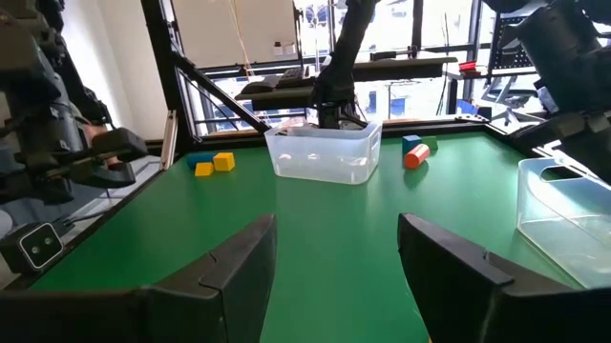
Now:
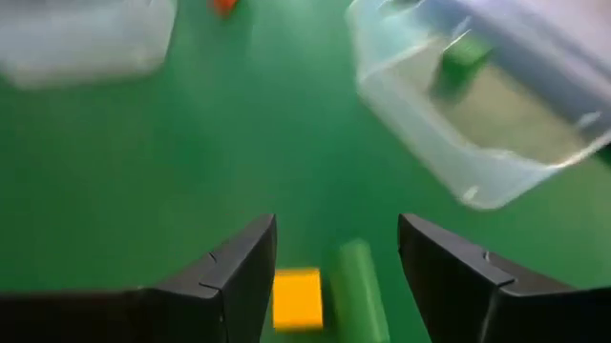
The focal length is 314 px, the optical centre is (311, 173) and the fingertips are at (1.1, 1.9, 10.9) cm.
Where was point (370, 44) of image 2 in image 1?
[535, 197]
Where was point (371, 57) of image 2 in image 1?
[535, 209]
